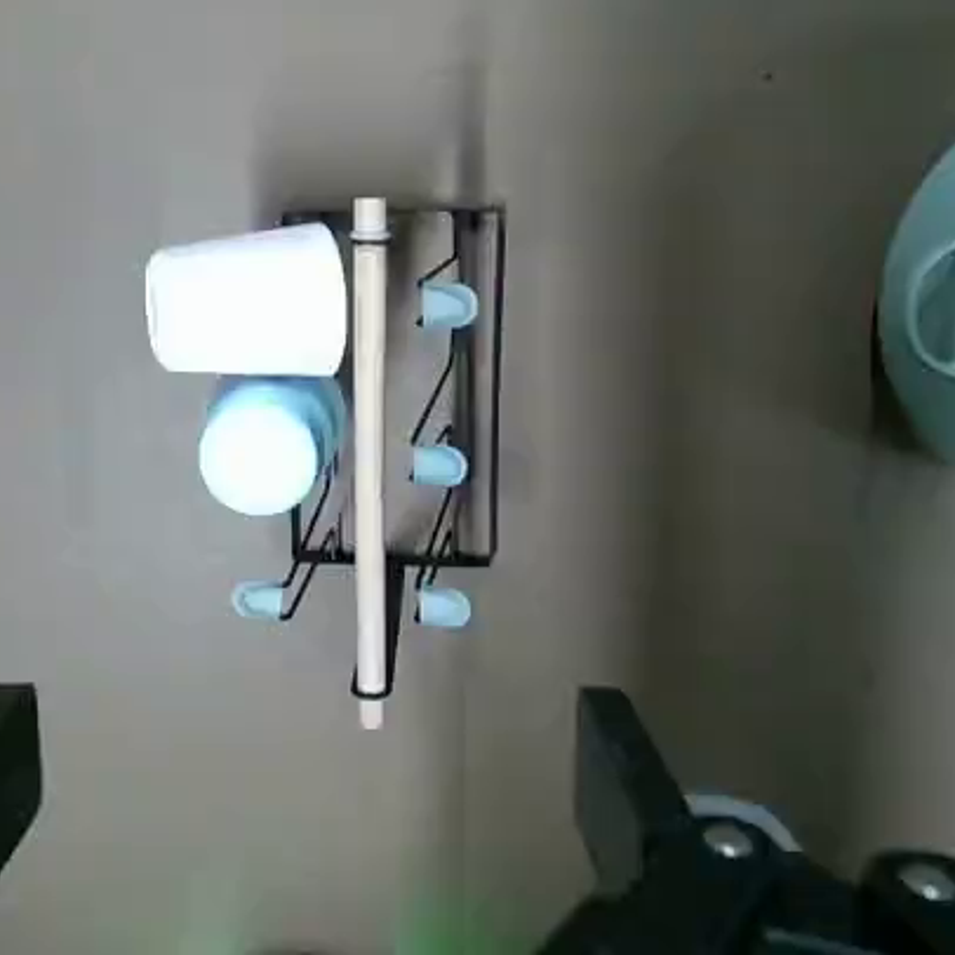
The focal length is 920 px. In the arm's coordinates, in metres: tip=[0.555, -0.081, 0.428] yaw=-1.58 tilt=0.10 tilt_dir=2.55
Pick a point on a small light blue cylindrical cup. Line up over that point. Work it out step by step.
Small light blue cylindrical cup: pixel (271, 436)
Spot straight below the gripper: (383, 401)
Error right in the picture ≈ -0.052 m
Error up in the picture ≈ -0.020 m
Picture right, in the arm's axes = (cos(yaw), sin(yaw)) = (cos(-1.58), sin(-1.58)) = (-0.009, -1.000)
Picture up, in the arm's axes = (-sin(yaw), cos(yaw)) = (1.000, -0.009)
Move = error right * picture right + error up * picture up = -0.052 * (-0.009, -1.000) + (-0.020) * (1.000, -0.009) = (-0.020, 0.052) m
Goal = tip + move = (0.555, -0.081) + (-0.020, 0.052) = (0.535, -0.029) m
Distance to move = sqrt((-0.020)^2 + 0.052^2) = 0.056 m
Lined up to begin with (within 0.02 m)? 0.056 >= 0.02, so no
